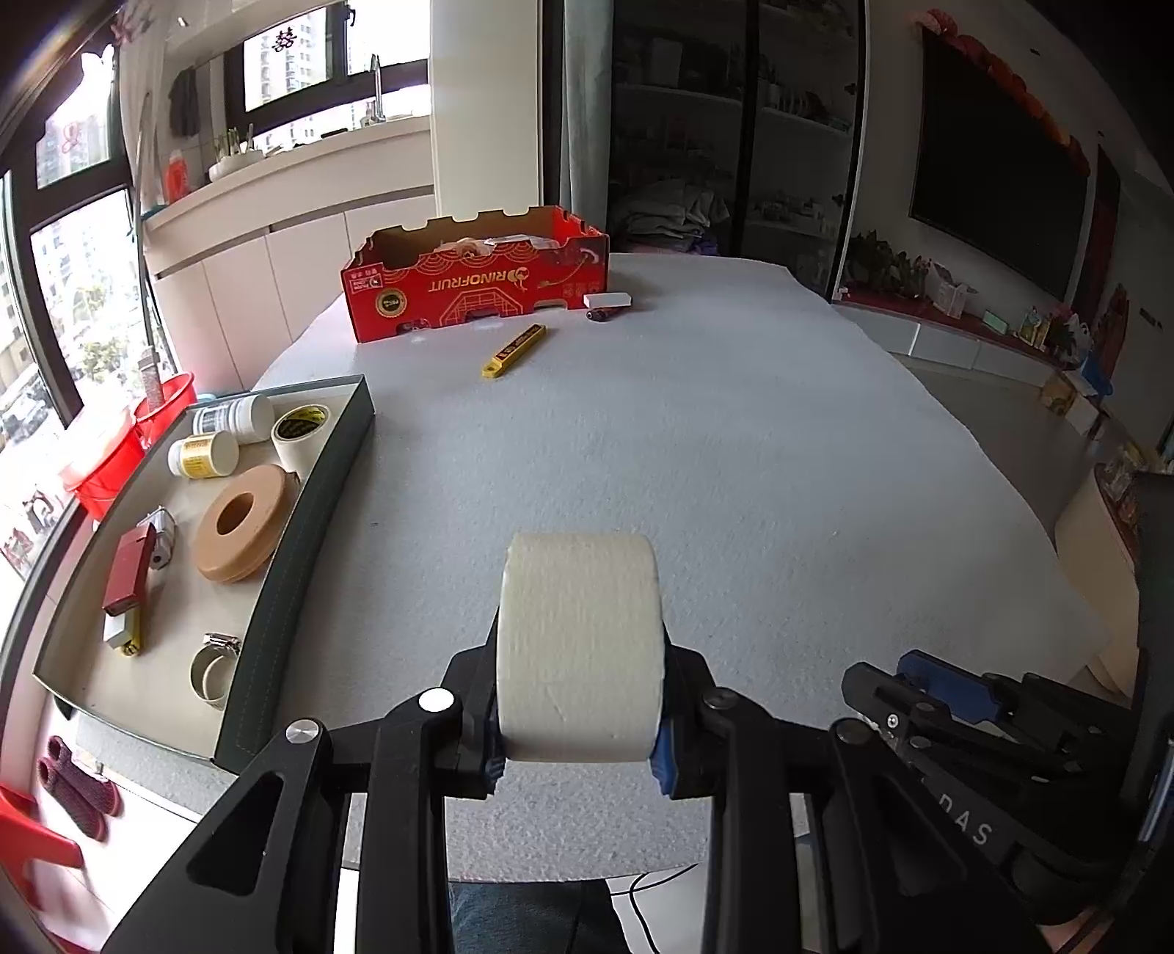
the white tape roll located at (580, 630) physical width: 1 in
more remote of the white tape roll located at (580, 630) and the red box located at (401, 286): the red box
